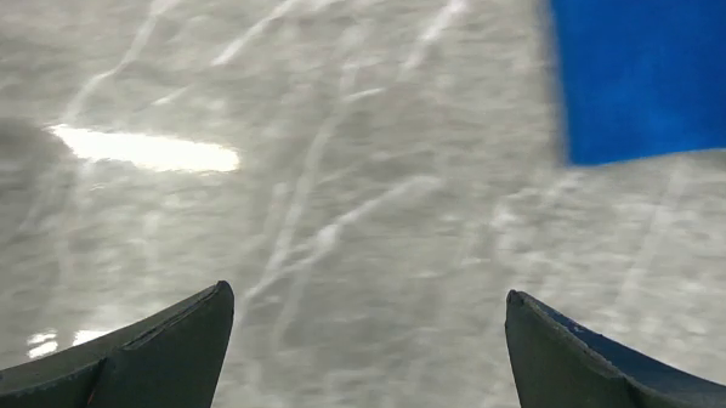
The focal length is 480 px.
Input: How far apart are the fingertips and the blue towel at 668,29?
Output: 37.9 centimeters
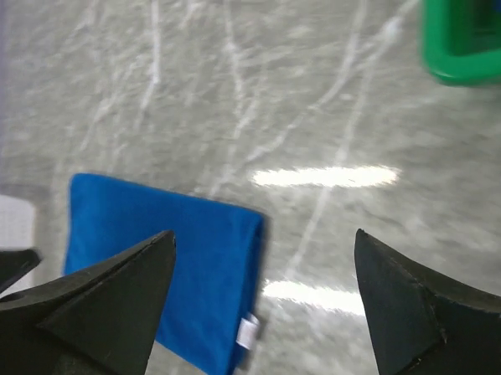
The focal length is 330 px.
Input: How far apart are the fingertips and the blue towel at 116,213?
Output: 30.7 centimeters
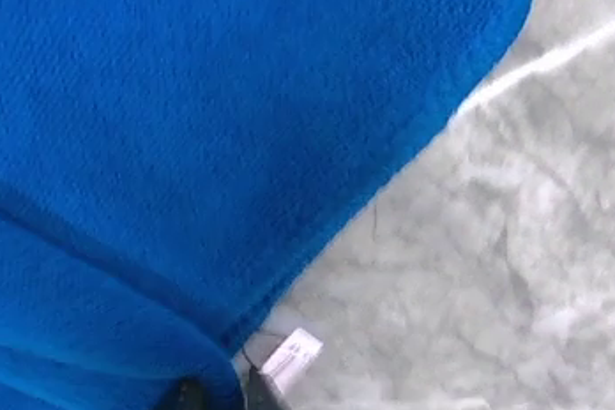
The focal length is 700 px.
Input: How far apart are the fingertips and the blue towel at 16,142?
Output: 6.5 centimeters
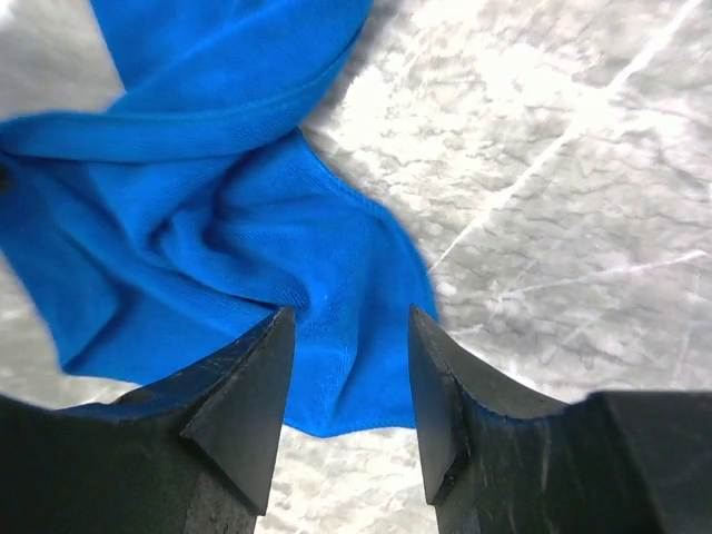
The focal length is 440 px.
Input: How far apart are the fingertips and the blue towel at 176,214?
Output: 10.0 centimeters
